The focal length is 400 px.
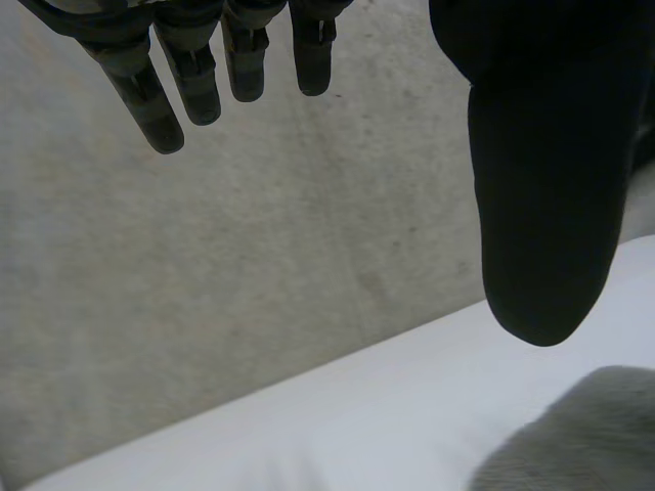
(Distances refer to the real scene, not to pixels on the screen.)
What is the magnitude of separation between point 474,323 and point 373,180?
0.293 meters

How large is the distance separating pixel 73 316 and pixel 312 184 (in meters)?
0.412

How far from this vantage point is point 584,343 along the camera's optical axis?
0.505 metres

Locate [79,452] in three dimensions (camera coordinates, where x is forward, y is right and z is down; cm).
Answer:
(58.0, -36.3, 29.7)

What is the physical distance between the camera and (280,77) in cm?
65.9

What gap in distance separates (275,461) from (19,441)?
394 millimetres

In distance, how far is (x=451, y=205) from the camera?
2.407 feet

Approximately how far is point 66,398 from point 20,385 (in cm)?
6.1

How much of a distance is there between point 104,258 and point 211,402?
272mm

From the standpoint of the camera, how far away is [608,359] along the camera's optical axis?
18.19 inches

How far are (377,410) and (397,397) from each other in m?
0.033

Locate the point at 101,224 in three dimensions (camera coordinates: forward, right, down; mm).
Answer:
(590, -335, -36)

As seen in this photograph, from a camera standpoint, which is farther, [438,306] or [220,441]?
[438,306]

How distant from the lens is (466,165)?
0.742 meters

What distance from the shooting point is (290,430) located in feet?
1.650

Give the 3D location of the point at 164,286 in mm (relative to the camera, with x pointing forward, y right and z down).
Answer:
(611, -250, 58)

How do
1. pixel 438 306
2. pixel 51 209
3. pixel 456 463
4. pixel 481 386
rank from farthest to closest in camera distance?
pixel 438 306 → pixel 51 209 → pixel 481 386 → pixel 456 463

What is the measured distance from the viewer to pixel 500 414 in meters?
0.414

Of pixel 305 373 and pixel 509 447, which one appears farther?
pixel 305 373

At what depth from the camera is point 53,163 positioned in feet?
1.889

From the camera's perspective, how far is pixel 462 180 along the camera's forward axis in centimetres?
74.0

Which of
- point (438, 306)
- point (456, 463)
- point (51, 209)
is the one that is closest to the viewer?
point (456, 463)

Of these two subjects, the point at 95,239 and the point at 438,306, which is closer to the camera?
the point at 95,239
